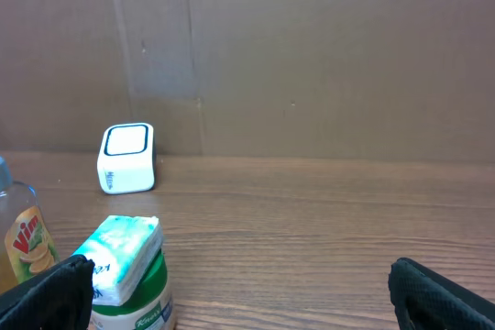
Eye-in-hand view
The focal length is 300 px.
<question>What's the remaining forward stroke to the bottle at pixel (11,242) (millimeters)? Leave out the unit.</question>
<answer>130</answer>
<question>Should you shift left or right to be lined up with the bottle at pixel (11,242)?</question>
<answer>left</answer>
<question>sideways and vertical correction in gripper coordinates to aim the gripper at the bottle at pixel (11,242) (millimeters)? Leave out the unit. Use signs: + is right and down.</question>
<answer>(-206, 97)</answer>
